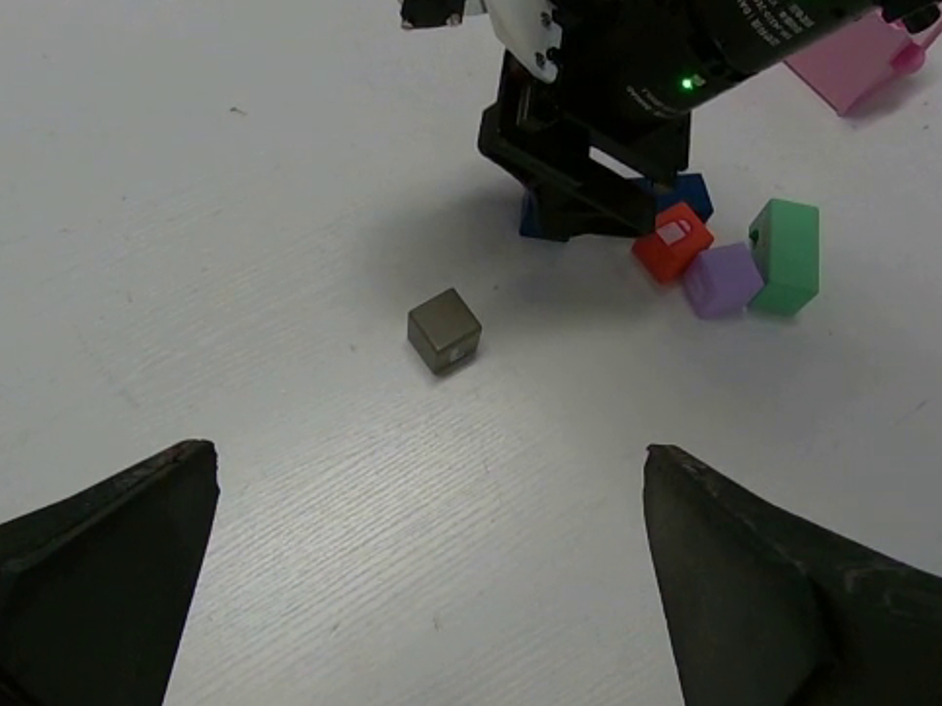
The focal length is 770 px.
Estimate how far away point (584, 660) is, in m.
0.37
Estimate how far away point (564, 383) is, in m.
0.42
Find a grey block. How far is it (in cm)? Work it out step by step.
Location: (445, 330)
Edges: (424, 303), (463, 359)
Apparent size = √((463 − 424)² + (359 − 303)²) = 68 px
True size ≈ 3.7 cm
Depth = focal length × true size ÷ apparent size = 770 × 3.7 ÷ 68 = 41.9 cm
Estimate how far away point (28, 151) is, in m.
0.45
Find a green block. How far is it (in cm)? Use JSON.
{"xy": [786, 256], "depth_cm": 43.3}
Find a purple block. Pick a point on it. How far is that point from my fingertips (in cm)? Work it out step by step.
Where the fingertips would meet: pixel (425, 460), depth ≈ 14.9 cm
Purple block: pixel (722, 279), depth ≈ 42.4 cm
Ahead = object depth − fingertip depth = 42.4 − 14.9 = 27.5 cm
Right of the fingertips ≈ 15.4 cm
Down from the fingertips ≈ -6.9 cm
Distance = √(ahead² + right² + down²) = √(27.5² + 15.4² + (-6.9)²) = 32.3 cm
